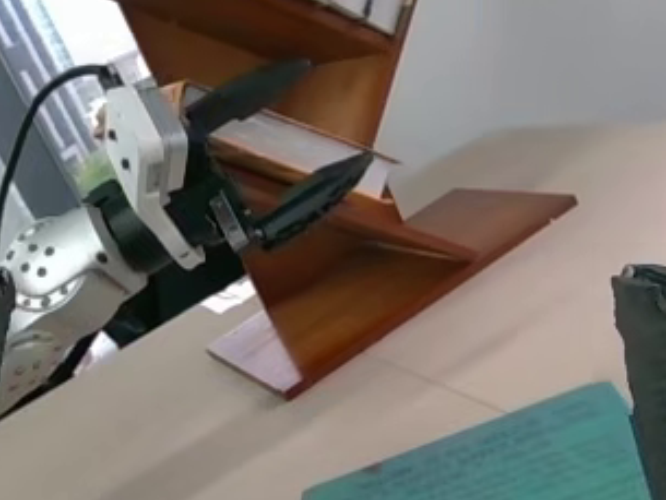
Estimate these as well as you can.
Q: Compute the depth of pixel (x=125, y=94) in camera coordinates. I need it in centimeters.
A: Close to 39.1 centimeters.
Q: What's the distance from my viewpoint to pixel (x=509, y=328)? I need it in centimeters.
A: Around 54.7 centimeters.
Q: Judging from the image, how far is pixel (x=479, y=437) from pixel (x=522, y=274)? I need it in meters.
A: Somewhere around 0.208 meters.
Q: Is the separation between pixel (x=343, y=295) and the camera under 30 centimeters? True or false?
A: False.
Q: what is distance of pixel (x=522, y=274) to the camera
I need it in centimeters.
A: Approximately 61.1 centimeters.
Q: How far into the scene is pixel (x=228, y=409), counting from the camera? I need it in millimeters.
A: I'd say 649 millimeters.
